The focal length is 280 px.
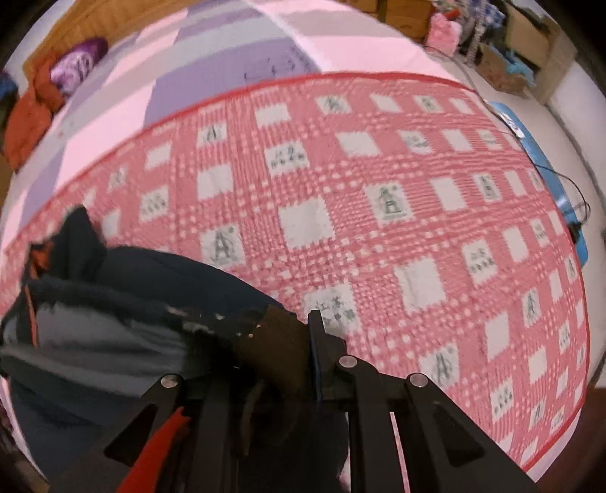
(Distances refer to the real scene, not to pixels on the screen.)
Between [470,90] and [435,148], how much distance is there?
0.645 feet

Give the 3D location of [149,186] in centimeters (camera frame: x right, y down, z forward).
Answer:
(-18.3, -8.9, 26.2)

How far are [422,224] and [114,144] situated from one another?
0.446 meters

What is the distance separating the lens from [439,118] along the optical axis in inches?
10.40

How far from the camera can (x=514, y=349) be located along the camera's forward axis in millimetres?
179

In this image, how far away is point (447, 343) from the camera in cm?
18.9

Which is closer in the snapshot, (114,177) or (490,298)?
(490,298)

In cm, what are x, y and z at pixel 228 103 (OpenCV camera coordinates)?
(-10.1, -21.2, 29.2)

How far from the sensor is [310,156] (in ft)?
0.830

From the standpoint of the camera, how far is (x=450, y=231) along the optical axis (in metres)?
0.220

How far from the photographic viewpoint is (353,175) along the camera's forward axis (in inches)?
9.57

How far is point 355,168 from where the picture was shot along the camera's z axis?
24.6 centimetres

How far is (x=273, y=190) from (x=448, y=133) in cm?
22.8

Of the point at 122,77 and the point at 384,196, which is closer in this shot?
the point at 384,196

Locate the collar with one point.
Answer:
[76, 243]

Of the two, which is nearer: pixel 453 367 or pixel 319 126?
pixel 453 367

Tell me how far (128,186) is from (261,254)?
213 millimetres

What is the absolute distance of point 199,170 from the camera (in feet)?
0.855
